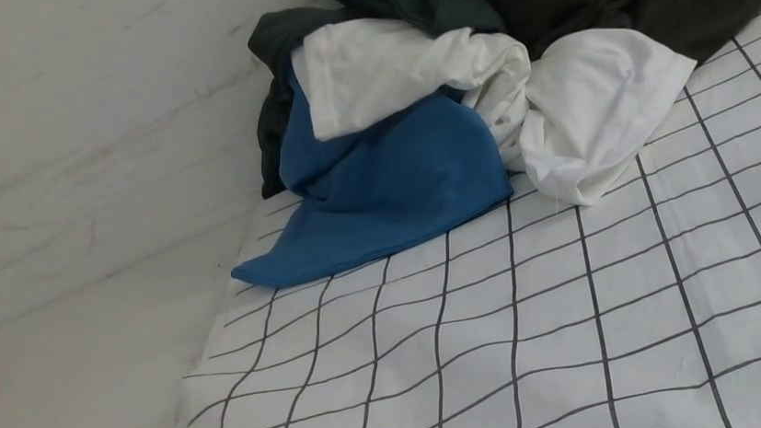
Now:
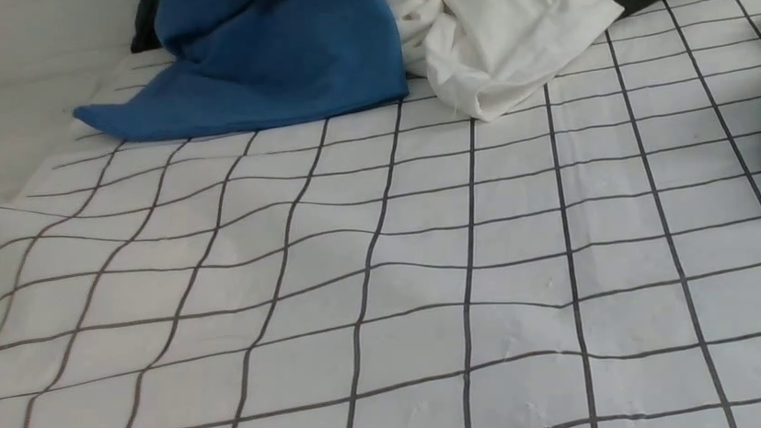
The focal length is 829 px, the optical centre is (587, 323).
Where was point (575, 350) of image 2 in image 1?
out of view
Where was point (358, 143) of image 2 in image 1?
[479, 251]
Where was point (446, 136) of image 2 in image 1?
[556, 228]
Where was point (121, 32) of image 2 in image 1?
[251, 182]
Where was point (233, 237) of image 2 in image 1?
[391, 367]
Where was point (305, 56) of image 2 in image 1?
[415, 178]
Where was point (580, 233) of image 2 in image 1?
[701, 306]
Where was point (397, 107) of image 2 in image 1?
[505, 207]
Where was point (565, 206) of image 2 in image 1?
[681, 280]
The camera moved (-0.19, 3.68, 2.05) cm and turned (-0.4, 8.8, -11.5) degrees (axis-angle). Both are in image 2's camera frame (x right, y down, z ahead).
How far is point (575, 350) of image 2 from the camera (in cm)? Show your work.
Match in image 1: out of view, so can't triangulate
Depth ≈ 32.9 cm
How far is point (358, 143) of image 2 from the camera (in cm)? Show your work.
Match in image 1: (479, 251)
Lens distortion: small
With the camera's turn undone = (479, 251) rotated by (0.4, -8.8, 11.5) degrees = (364, 209)
Shift in y = 209 - 143 = 66 px
Pixels from centre = 209 - 323 = -114 px
Depth = (focal length × move down - pixels from centre × move ahead) / shift = (829 × 3.68 - (-114) × 2.05) / 66 = (3050.72 - (-233.7)) / 66 = 3284.42 / 66 = 49.8 cm
